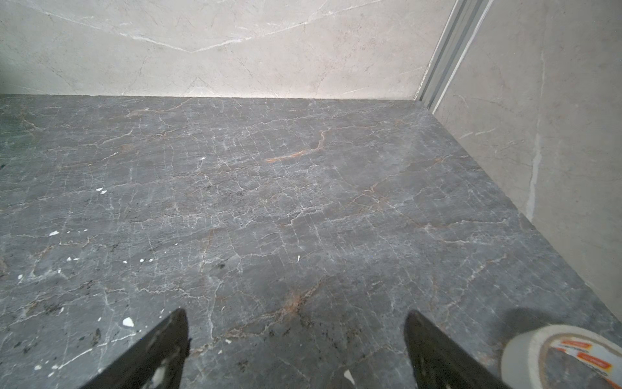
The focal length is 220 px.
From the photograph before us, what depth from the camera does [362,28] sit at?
36.4 centimetres

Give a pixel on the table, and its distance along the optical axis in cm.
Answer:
(303, 202), 24.1 cm

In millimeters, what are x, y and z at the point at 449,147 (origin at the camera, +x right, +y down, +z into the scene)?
(227, -66, 324)

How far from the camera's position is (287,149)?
0.300m

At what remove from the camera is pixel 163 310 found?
0.166 meters

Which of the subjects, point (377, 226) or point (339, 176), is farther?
point (339, 176)

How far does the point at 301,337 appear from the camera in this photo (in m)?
0.159

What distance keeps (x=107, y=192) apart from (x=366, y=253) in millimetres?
277

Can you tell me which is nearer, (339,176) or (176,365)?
(176,365)

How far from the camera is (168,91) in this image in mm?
403

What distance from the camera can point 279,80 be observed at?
40.9cm

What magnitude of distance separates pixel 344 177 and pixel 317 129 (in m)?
0.105

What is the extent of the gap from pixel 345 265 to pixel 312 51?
1.141 ft

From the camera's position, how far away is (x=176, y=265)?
18.8 centimetres

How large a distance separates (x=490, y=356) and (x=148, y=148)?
0.395 metres

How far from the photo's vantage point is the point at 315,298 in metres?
0.177

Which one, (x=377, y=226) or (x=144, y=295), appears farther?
(x=377, y=226)

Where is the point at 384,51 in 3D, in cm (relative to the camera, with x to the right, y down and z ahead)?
(15.8, -24.1, 39.2)
